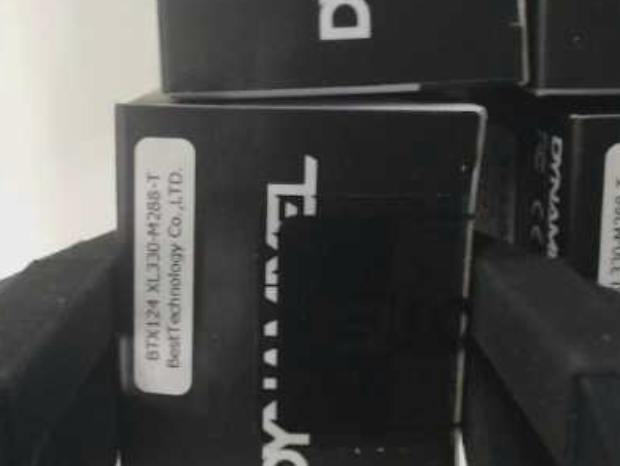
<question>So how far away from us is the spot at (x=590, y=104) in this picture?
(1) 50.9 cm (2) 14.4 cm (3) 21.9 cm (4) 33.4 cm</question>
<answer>2</answer>
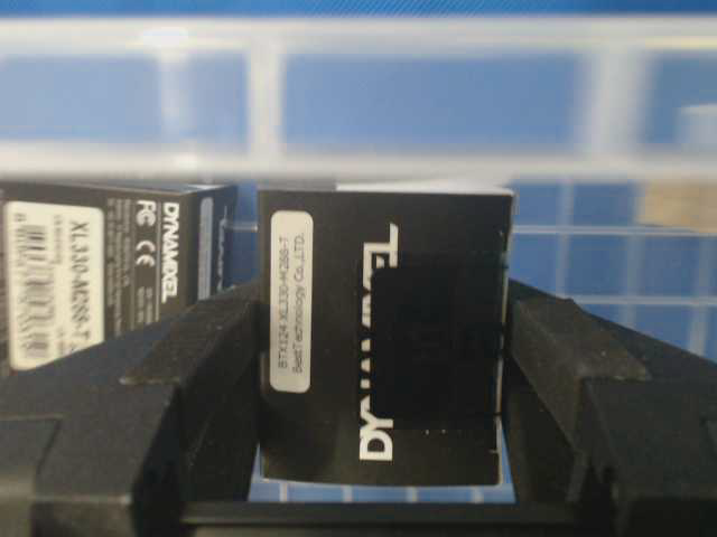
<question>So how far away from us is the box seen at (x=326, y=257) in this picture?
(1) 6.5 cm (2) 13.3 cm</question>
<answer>2</answer>
